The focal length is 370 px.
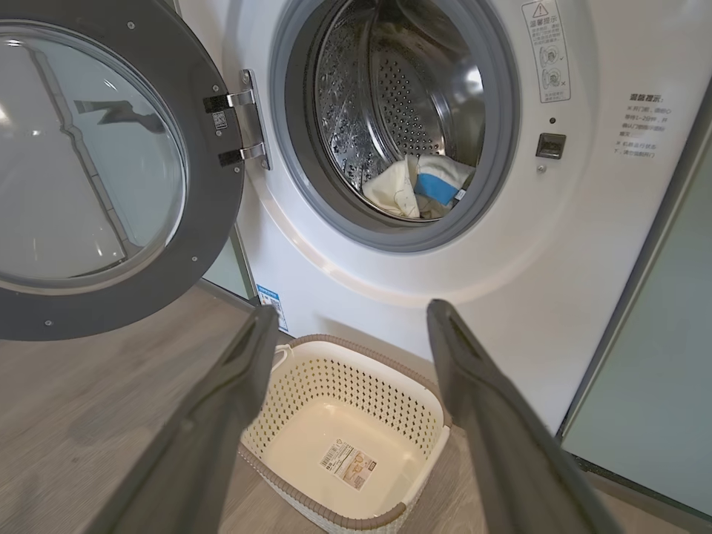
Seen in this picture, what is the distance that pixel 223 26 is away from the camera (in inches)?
17.63

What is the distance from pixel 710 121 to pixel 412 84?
518 mm

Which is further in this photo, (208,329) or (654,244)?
(208,329)

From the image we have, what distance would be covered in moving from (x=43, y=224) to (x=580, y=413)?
67.8 cm

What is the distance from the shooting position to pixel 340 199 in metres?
0.562

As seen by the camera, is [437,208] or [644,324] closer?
[644,324]

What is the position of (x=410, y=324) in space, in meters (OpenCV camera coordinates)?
(0.079, 0.085, 0.538)

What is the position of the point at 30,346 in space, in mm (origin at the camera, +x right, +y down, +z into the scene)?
(-814, 199, 877)

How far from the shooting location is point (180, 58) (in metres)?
0.417

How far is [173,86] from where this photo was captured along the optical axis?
1.392 ft

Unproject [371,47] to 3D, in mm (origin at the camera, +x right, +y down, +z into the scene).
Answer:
(28, -408, 672)

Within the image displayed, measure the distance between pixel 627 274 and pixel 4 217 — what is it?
636mm

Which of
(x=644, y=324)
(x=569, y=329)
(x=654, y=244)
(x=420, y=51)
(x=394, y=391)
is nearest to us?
(x=654, y=244)

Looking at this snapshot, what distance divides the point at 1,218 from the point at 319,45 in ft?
1.373

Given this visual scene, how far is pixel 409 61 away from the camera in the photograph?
26.10 inches

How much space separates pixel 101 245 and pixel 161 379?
15.98 inches

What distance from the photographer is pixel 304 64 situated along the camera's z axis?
46.7cm

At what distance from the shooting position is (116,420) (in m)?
0.676

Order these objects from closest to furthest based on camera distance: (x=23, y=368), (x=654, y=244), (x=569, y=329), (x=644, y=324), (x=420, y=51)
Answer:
(x=654, y=244) < (x=644, y=324) < (x=569, y=329) < (x=420, y=51) < (x=23, y=368)

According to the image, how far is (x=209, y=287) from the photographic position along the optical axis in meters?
1.020

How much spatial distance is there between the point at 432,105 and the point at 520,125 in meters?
0.396

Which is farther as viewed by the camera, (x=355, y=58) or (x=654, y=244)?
(x=355, y=58)

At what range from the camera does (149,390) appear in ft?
2.402
